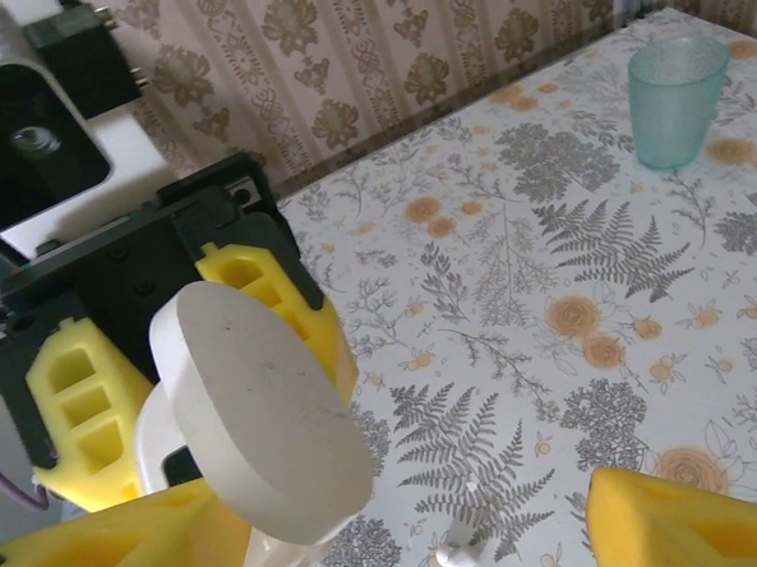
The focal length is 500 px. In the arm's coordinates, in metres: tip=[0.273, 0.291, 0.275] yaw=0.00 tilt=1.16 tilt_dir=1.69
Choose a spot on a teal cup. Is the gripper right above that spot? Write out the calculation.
Teal cup: at (679, 92)
Where the gripper would land: below the image
Gap right in the image ~ 0.188 m
Gap up in the image ~ 0.358 m
Image right, in the arm's axes = (cos(yaw), sin(yaw)) = (cos(0.00), sin(0.00)) = (1.000, 0.000)
Image up, in the arm's axes = (-sin(yaw), cos(yaw)) = (0.000, 1.000)
Move = gap right * image right + gap up * image up = 0.188 * (1.000, 0.000) + 0.358 * (0.000, 1.000) = (0.188, 0.358) m
New position = tip + move = (0.273, 0.291) + (0.188, 0.358) = (0.461, 0.649) m
Length of the move = sqrt(0.188**2 + 0.358**2) = 0.404 m
Lined up (within 0.02 m)? 0.404 >= 0.02, so no
